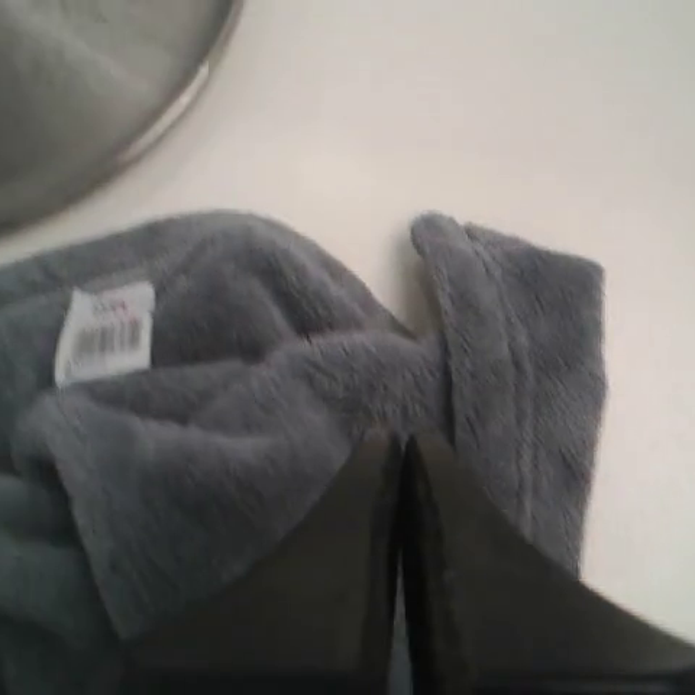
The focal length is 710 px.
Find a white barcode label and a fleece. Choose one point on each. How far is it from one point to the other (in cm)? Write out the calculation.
White barcode label: pixel (109, 333), depth ≈ 24.1 cm
Fleece: pixel (251, 393), depth ≈ 21.7 cm
Difference in the image plane ≈ 5.5 cm
Depth difference = 24.1 - 21.7 = 2.4 cm
Total distance = √(difference in the image plane² + depth difference²) = √(5.5² + 2.4²) = 6.0 cm
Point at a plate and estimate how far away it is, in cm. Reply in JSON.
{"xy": [32, 102], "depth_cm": 28.9}
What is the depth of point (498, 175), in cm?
28.1
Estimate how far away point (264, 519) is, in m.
0.199
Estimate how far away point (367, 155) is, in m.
0.283
